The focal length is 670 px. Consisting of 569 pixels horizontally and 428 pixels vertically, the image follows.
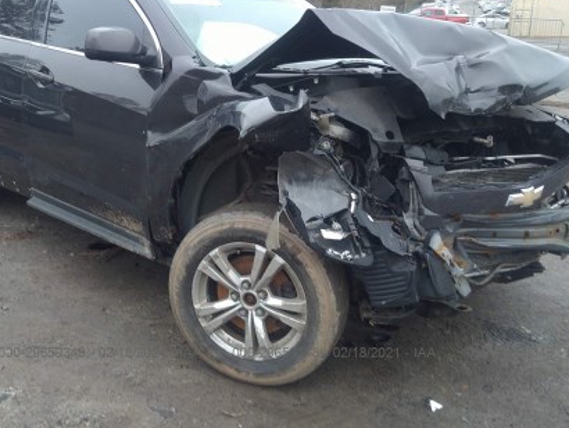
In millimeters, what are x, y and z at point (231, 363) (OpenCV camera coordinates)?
(-252, 695, 3150)

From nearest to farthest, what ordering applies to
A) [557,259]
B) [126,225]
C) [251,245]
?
[251,245] < [126,225] < [557,259]

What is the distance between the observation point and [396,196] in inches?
120

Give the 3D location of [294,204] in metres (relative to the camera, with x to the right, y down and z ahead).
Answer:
(0.04, -0.04, 2.84)

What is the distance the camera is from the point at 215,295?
3241 mm

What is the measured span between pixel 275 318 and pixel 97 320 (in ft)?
3.71

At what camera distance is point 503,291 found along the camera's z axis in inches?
173

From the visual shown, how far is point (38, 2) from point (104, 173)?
52.2 inches

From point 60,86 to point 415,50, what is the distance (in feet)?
6.40

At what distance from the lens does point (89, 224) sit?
379 centimetres

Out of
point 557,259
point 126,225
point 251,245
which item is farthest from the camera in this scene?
point 557,259

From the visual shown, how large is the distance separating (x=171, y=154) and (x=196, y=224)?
380 mm

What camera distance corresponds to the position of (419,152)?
3162 millimetres

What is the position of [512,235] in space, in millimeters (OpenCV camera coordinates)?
(1044, 96, 3197)

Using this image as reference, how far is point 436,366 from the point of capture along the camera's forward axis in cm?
348

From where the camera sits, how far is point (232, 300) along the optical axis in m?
3.12

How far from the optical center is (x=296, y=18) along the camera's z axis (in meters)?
4.35

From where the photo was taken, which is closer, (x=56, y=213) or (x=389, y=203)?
(x=389, y=203)

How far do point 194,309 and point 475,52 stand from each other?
1.86 metres

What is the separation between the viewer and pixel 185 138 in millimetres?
3144

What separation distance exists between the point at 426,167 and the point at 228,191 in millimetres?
986

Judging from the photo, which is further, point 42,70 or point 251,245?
point 42,70

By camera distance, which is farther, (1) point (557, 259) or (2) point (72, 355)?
(1) point (557, 259)
